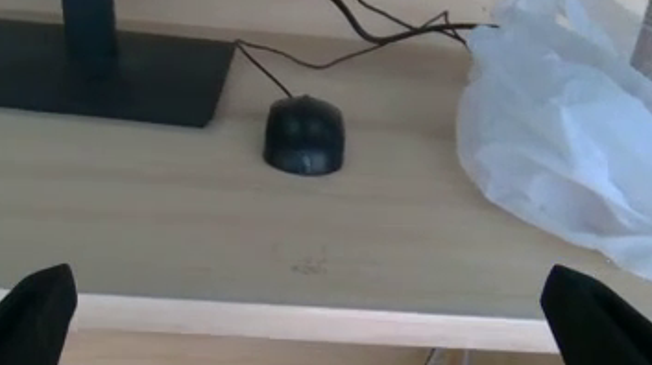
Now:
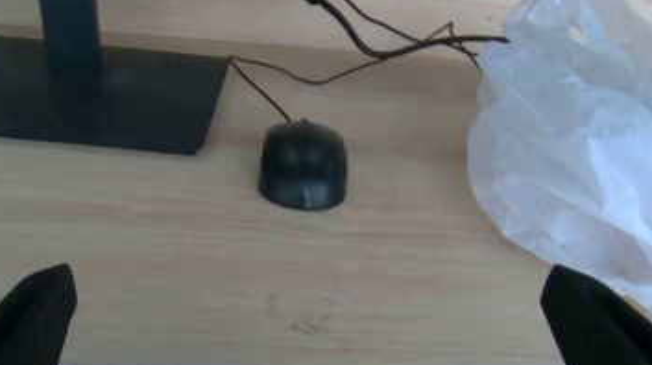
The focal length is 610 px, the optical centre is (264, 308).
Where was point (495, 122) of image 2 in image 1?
[480, 96]
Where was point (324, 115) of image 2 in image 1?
[324, 93]
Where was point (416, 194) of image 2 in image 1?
[408, 164]
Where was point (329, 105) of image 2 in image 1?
[330, 87]
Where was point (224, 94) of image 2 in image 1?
[231, 75]
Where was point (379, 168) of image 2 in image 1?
[375, 141]
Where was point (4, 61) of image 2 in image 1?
[26, 43]
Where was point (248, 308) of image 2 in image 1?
[254, 254]
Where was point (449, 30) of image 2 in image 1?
[444, 18]
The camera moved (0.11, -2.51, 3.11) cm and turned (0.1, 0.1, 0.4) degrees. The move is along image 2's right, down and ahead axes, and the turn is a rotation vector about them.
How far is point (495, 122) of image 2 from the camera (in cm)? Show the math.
In image 1: (480, 96)
Lens distortion: small
Corrected for the turn = (480, 96) rotated by (-0.1, -0.1, -0.4) degrees = (477, 96)
Shift in y = 96 - 122 = -26 px
Pixels from centre = 96 - 308 = -212 px
Depth = (focal length × move down - pixels from centre × move ahead) / shift = (610 × (-2.51) - (-212) × 3.11) / (-26) = (-1531.1 - (-659.32)) / (-26) = -871.78 / (-26) = 33.5 cm
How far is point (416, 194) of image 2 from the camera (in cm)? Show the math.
In image 1: (408, 164)
Lens distortion: small
Corrected for the turn = (408, 164) rotated by (-0.1, -0.1, -0.4) degrees = (406, 164)
Shift in y = 164 - 194 = -30 px
Pixels from centre = 164 - 308 = -144 px
Depth = (focal length × move down - pixels from centre × move ahead) / shift = (610 × (-2.51) - (-144) × 3.11) / (-30) = (-1531.1 - (-447.84)) / (-30) = -1083.26 / (-30) = 36.1 cm
